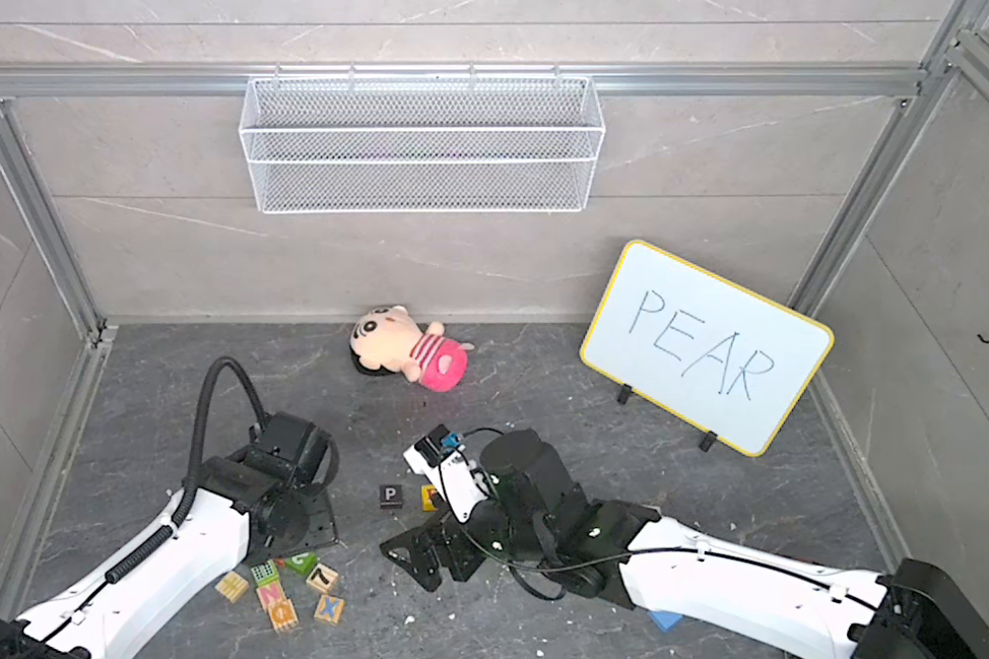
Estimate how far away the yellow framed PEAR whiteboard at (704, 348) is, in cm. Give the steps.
Edges: (671, 413), (736, 283)
Physical size ≈ 20.4 cm
Size in pixels = sqrt((736 - 671)^2 + (413 - 283)^2) = 145 px
Focal length ≈ 740 px
Depth = focal length * physical size / size in pixels = 740 * 20.4 / 145 = 104.1 cm
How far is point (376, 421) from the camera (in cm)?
110.6
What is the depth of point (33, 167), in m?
1.033
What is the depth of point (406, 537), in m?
0.724
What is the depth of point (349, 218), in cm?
111.4
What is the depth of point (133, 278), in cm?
121.3
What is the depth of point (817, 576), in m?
0.506
